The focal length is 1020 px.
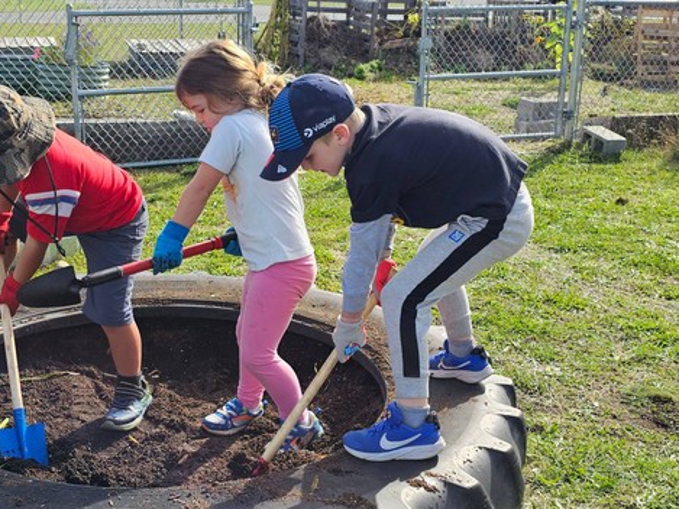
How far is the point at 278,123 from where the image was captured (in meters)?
2.78

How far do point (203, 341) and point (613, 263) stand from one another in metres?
2.80

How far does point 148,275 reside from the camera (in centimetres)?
449

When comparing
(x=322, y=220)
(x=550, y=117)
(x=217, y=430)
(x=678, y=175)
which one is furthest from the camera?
(x=550, y=117)

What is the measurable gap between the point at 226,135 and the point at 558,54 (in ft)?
35.2

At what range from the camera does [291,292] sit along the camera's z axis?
329 centimetres

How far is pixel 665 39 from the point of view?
47.1ft

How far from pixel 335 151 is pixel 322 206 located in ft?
14.2

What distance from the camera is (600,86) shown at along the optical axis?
13312 mm

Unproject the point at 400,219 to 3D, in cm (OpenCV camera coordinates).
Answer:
(18, -11, 311)

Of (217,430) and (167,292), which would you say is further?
(167,292)

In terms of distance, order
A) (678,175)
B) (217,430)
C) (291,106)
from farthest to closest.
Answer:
1. (678,175)
2. (217,430)
3. (291,106)

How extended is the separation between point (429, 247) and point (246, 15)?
553cm

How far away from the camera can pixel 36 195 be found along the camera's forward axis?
3160 mm

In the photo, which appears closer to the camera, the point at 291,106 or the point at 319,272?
the point at 291,106

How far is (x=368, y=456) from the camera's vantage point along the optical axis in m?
2.93

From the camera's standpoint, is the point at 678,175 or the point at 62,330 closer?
the point at 62,330

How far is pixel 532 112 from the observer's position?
10142 millimetres

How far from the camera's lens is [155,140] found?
830 cm

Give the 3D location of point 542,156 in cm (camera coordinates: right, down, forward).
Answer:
(176, -85, 894)

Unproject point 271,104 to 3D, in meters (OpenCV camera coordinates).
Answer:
(-0.21, -0.45, 3.07)

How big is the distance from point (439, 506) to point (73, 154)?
62.9 inches

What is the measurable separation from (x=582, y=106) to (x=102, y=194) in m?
9.09
